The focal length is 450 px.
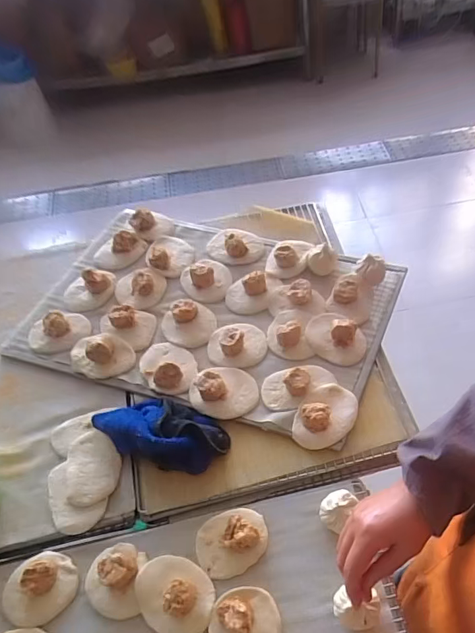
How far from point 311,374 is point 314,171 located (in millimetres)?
2056

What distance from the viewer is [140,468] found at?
66.8 cm

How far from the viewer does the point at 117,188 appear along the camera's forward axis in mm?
2722

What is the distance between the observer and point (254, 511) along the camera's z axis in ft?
1.901

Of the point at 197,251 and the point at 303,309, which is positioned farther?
the point at 197,251

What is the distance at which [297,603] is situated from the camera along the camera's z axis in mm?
495

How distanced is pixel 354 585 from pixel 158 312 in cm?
59.2

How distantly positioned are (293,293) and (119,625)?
1.823 feet

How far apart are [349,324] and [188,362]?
26.5 cm

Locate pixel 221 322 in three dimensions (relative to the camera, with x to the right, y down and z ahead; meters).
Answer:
(-0.022, 0.016, 0.810)

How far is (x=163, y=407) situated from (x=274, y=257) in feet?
1.185

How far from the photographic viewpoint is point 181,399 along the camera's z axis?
70.1cm

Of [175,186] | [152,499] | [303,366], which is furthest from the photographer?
[175,186]

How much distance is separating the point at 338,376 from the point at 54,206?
235.8 cm

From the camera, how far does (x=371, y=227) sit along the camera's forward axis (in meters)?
2.241

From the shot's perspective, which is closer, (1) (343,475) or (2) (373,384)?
(1) (343,475)

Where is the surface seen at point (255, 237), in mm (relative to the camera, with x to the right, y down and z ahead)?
(45, -146, 952)

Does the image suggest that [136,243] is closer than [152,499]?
No

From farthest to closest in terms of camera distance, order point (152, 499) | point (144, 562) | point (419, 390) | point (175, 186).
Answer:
point (175, 186)
point (419, 390)
point (152, 499)
point (144, 562)

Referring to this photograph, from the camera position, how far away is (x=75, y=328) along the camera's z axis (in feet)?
2.779

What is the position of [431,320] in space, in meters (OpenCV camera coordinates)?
(0.849, 0.011, 1.881)

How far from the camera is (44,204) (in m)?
2.716

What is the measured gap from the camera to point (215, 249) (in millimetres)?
939
